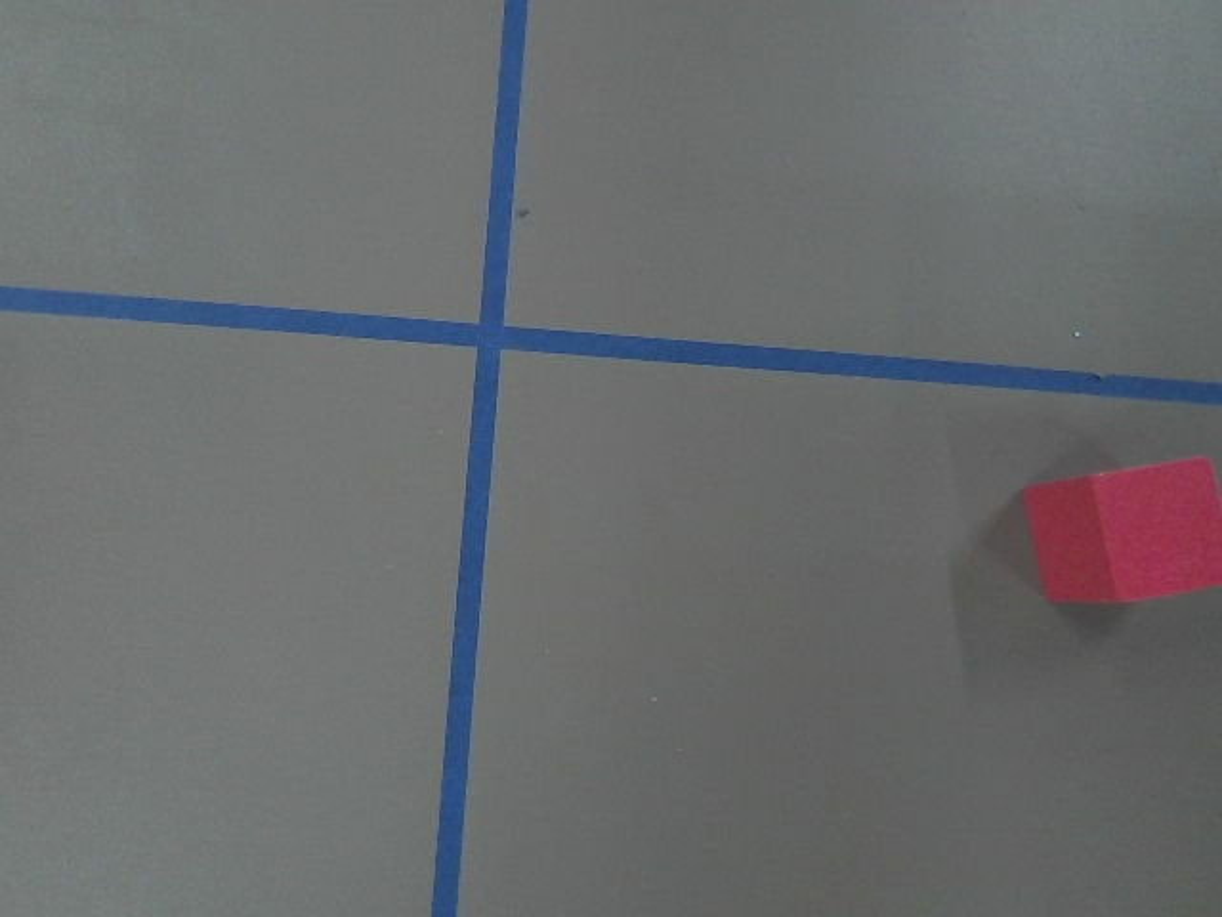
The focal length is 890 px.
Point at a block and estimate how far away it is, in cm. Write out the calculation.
Pixel: (1135, 533)
Endpoints: (1117, 470), (1139, 598)
Apparent span = √((1139 - 1117)² + (598 - 470)²) = 130 px
Actual span ≈ 4.9 cm
Depth = focal length × actual span / apparent span = 890 × 4.9 / 130 = 33.5 cm
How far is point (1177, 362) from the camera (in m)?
0.394
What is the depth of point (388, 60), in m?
0.386
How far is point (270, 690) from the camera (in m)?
0.359
